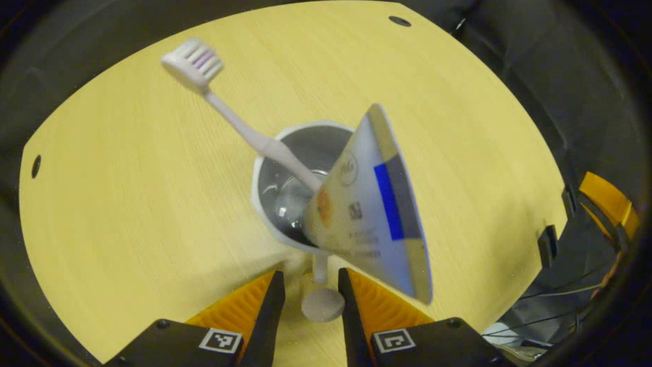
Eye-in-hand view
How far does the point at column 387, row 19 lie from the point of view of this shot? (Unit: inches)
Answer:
15.3 in
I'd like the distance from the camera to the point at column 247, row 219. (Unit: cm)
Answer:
22.4 cm
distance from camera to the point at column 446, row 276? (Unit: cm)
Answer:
24.0 cm
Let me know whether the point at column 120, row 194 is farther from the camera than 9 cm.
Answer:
yes
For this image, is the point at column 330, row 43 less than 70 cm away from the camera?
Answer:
yes
